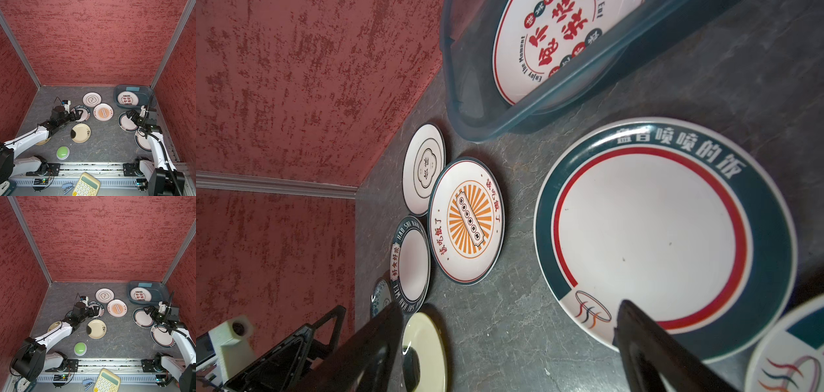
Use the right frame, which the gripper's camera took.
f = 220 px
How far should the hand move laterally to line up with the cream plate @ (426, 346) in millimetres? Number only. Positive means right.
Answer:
-139
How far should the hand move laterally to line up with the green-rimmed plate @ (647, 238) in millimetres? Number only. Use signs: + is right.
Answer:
120
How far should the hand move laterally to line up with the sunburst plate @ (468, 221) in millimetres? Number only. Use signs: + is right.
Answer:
-56
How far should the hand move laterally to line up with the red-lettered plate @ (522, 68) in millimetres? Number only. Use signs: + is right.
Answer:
26
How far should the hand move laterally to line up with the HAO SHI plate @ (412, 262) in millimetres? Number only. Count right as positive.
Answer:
-195
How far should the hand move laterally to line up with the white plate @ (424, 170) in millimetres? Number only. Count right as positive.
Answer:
-171
